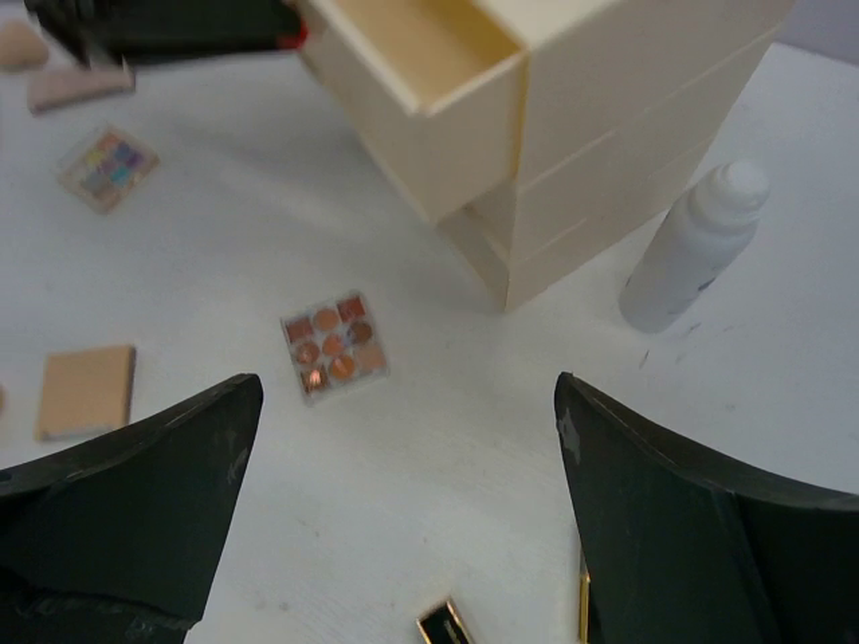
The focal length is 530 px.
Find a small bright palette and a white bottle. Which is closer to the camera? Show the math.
Small bright palette: at (336, 348), depth ≈ 39.4 cm
White bottle: at (708, 227), depth ≈ 26.0 cm
Compare the depths: 26.0 < 39.4
Answer: white bottle
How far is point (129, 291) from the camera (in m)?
0.433
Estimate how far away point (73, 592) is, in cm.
7.2
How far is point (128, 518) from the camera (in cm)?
8.4
